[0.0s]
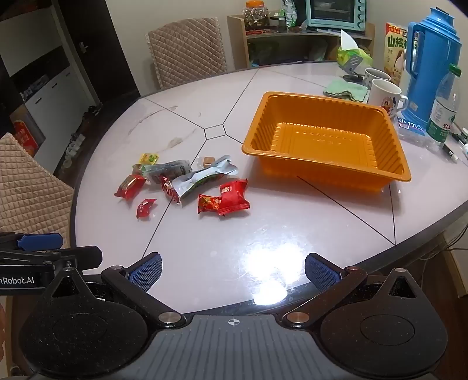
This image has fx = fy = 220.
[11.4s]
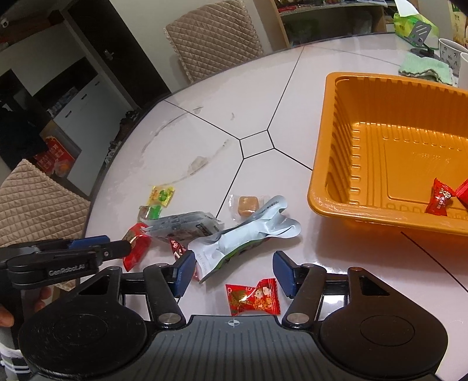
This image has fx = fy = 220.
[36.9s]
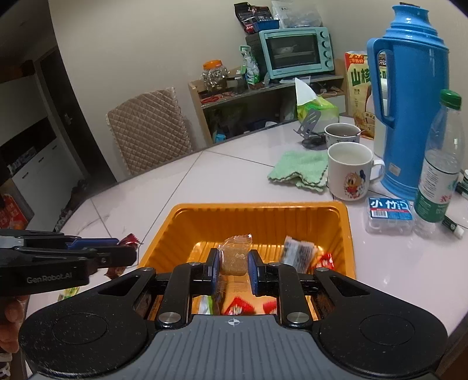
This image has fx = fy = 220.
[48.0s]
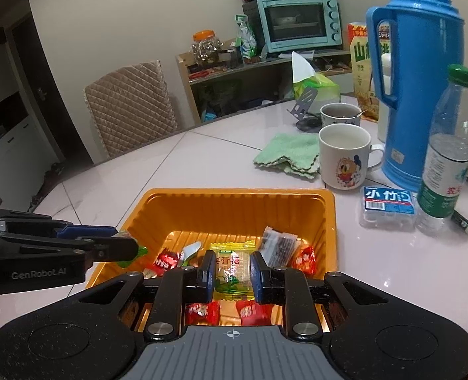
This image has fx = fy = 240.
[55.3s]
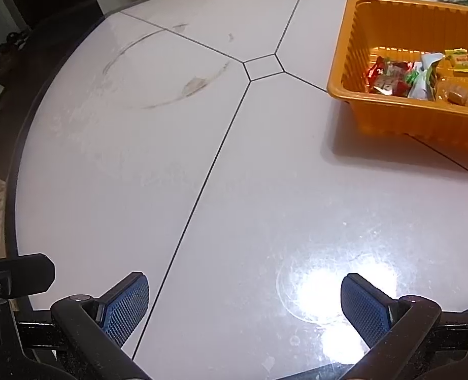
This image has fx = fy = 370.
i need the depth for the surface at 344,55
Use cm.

34.7 centimetres

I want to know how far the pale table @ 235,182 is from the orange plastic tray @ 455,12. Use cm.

34.2 centimetres

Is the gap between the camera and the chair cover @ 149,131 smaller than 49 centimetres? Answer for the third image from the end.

No

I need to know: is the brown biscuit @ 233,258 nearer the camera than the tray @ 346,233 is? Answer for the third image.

Yes

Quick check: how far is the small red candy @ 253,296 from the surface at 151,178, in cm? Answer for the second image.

27.3 centimetres

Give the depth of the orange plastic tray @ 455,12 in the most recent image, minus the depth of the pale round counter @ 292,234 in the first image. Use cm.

6.7 centimetres

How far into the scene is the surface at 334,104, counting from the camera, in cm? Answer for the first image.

38.7 centimetres

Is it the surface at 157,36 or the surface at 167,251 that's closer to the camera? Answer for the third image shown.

The surface at 167,251

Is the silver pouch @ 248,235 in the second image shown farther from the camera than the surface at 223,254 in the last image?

No

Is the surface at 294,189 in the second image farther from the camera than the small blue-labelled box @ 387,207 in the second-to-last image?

No

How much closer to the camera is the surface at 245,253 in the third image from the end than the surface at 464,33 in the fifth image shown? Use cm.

24.8 centimetres

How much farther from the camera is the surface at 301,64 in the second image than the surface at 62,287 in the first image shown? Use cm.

33.7 centimetres

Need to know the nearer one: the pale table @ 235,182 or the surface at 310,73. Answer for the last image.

The pale table @ 235,182

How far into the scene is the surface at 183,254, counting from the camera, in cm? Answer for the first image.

30.9 centimetres

